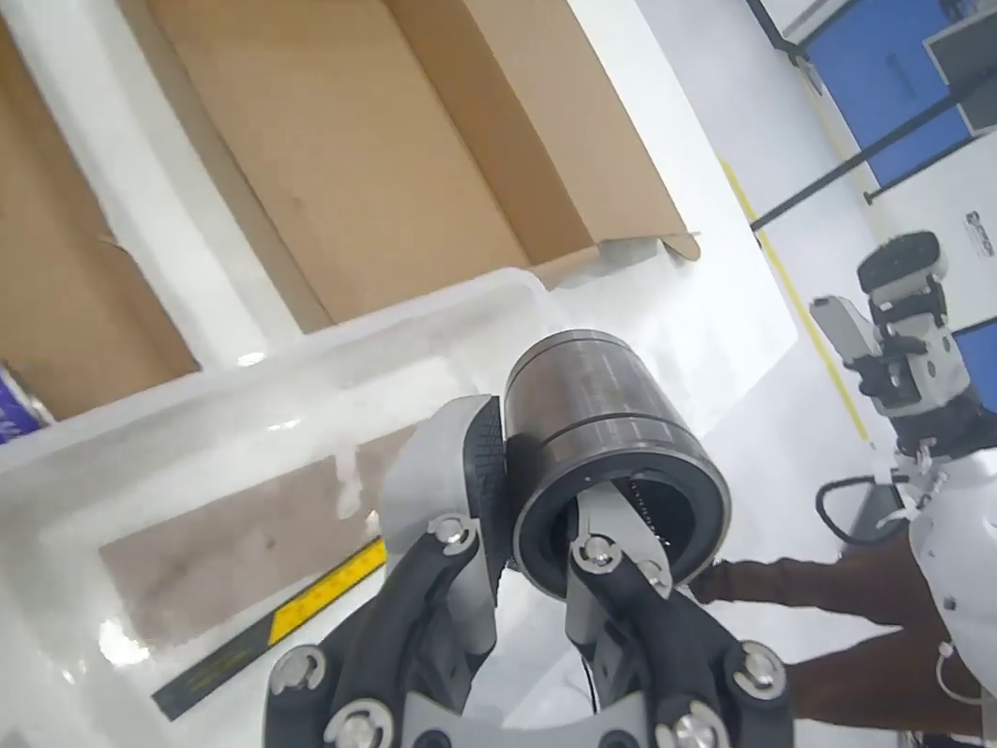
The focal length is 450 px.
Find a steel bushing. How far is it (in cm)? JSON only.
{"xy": [590, 427], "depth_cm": 11.2}
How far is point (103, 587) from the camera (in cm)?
20.0
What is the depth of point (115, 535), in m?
0.206
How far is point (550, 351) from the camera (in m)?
0.147
